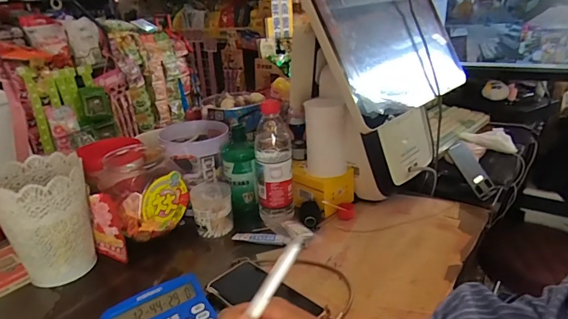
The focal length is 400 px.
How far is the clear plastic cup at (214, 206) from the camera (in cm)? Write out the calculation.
Endpoints: (211, 181), (211, 238)
Actual span ≈ 10.4 cm
Span in the image = 238 - 181 = 57 px
Distance from the camera = focal length * actual span / span in the image = 400 * 10.4 / 57 = 73.0 cm
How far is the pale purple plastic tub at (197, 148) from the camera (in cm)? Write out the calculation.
Endpoints: (160, 142), (228, 135)
Actual span ≈ 13.7 cm
Span in the image = sqrt((228 - 160)^2 + (142 - 135)^2) = 68 px
Distance from the camera = focal length * actual span / span in the image = 400 * 13.7 / 68 = 80.6 cm
